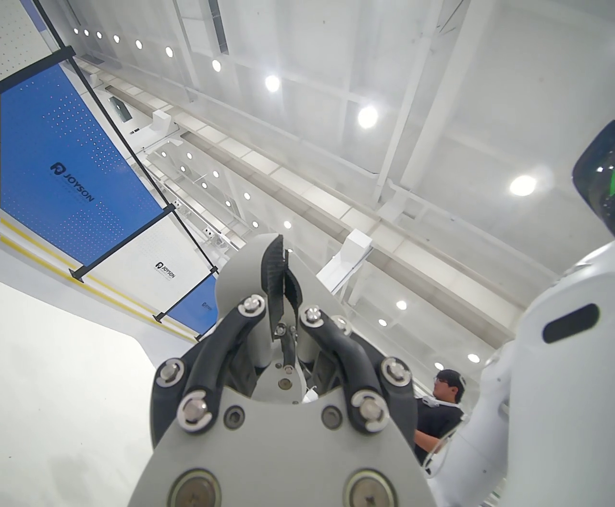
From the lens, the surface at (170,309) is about 338.1 centimeters away.
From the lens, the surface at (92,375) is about 40.7 centimeters away.
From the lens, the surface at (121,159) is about 183.9 centimeters away.
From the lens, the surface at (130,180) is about 198.9 centimeters away.
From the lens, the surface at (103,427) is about 33.6 centimeters away.
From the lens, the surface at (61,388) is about 32.4 centimeters away.
